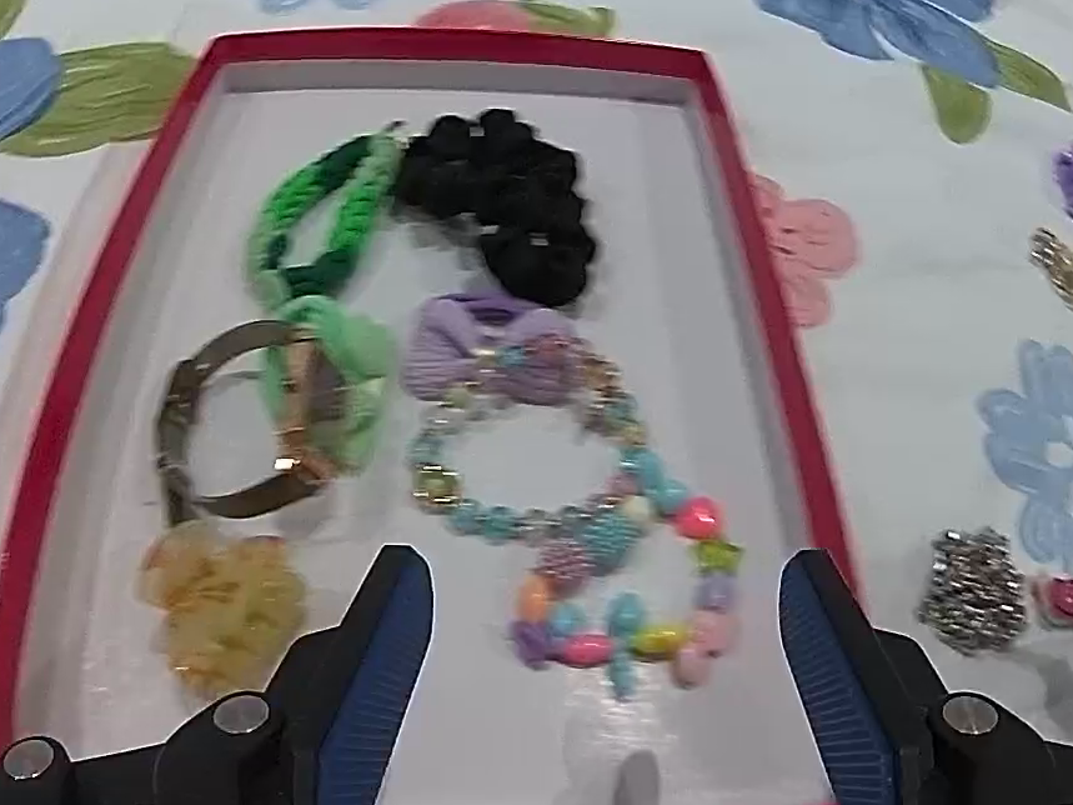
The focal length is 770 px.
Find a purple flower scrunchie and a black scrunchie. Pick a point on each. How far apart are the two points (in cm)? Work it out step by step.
Purple flower scrunchie: at (456, 323), depth ≈ 22.4 cm
Black scrunchie: at (491, 170), depth ≈ 25.5 cm
Gap across the image ≈ 5.4 cm
Depth gap = 25.5 - 22.4 = 3.1 cm
Distance = sqrt(gap across the image^2 + depth gap^2) = sqrt(5.4^2 + 3.1^2) = 6.2 cm
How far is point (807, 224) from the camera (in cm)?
29.8
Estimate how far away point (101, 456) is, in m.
0.187
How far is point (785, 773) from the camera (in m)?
0.174
